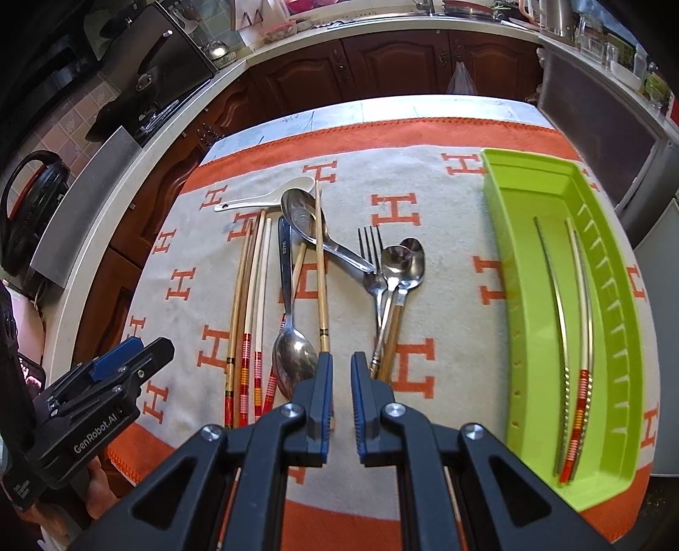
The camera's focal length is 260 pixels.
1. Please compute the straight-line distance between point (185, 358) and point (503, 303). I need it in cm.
30.6 cm
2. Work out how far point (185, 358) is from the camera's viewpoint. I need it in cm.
23.4 cm
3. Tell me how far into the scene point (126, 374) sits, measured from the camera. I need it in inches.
4.3 in
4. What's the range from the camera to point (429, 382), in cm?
16.9 cm
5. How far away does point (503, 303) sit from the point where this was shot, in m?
0.176 m
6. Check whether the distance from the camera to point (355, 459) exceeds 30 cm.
no
